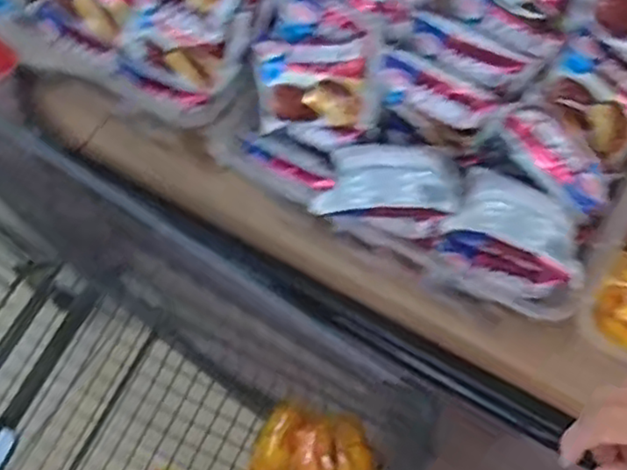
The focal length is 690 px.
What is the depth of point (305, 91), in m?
0.497
